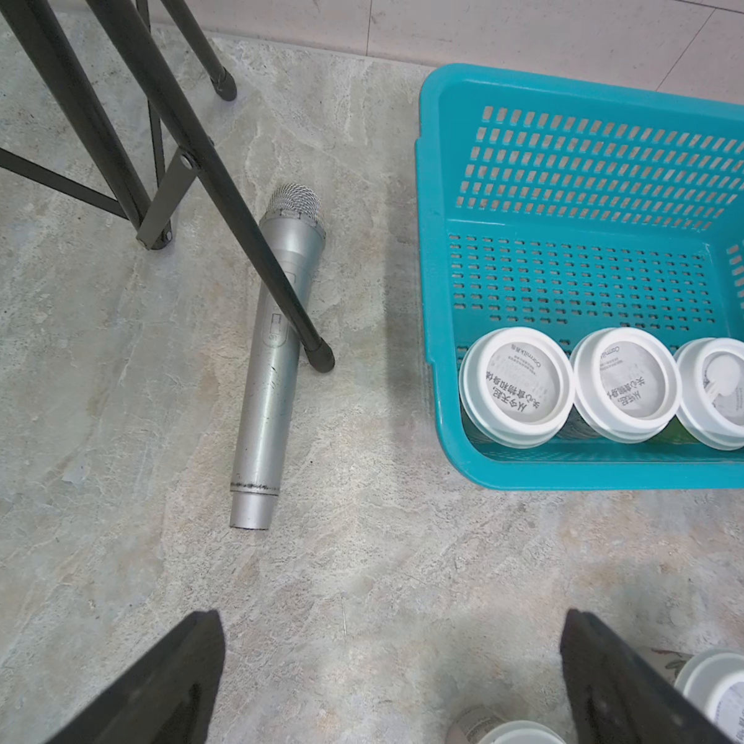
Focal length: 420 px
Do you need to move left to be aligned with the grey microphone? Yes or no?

Yes

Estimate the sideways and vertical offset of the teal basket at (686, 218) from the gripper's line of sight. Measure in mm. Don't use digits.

Right two hundred sixty-six millimetres, up forty-five millimetres

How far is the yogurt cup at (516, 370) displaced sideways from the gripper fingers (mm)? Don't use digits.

Right seventy-five millimetres

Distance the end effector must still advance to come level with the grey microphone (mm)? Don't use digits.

Two hundred forty-five millimetres

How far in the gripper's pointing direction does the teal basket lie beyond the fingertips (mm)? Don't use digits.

Three hundred forty-three millimetres

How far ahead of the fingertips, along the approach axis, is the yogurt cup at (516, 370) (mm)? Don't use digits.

One hundred seventy-four millimetres

